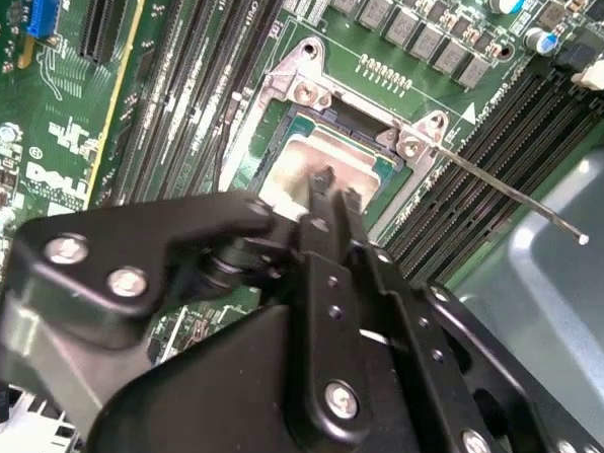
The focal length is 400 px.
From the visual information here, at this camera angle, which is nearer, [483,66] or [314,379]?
[314,379]

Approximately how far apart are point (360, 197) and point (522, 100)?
6.9 cm

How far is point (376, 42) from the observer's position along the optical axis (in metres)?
0.140

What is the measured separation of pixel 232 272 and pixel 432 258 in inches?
4.54

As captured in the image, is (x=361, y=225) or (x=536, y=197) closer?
(x=361, y=225)

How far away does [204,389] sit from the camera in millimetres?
62

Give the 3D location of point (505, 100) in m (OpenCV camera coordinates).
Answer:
(0.077, -0.048, 0.152)

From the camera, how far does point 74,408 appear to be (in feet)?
0.200

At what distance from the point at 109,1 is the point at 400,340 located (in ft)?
0.437

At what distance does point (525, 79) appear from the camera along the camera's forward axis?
0.475 ft

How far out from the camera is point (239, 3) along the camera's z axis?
13.3 cm

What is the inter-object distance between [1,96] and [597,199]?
0.778ft

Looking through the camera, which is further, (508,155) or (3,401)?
(3,401)

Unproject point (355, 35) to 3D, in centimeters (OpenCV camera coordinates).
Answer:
(1.9, -6.7, 13.9)

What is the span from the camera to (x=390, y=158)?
6.34 inches

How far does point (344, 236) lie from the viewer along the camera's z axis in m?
0.134

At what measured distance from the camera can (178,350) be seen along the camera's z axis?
0.753 feet

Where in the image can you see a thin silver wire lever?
(510, 194)
